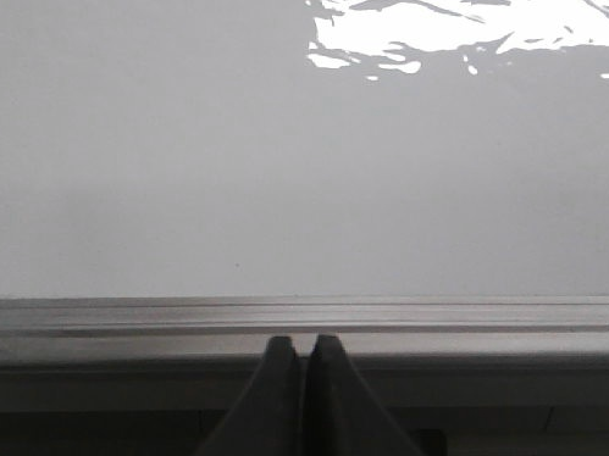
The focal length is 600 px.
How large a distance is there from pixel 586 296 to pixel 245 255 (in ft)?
0.357

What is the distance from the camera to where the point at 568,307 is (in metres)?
0.191

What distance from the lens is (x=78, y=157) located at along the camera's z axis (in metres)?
0.198

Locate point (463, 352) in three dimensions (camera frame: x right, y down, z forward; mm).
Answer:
(48, 38, 184)

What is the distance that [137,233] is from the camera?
19.5 cm

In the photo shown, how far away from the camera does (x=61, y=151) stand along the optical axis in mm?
198

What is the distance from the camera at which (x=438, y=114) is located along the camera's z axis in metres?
0.200

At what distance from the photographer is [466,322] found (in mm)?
188

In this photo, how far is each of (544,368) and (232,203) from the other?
0.359 ft

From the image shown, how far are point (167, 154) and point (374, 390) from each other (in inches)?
3.95

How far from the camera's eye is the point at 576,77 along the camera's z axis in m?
0.201

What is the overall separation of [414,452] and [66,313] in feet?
0.465

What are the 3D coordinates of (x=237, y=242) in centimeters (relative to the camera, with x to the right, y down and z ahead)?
(-2.2, 0.5, 19.5)

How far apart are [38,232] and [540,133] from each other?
0.167 metres

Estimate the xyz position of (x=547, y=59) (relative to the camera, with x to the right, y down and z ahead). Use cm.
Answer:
(8.1, -5.7, 20.2)

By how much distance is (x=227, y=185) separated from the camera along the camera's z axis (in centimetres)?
19.7

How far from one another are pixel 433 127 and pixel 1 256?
0.146 m

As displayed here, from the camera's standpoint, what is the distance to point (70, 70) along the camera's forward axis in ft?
0.661
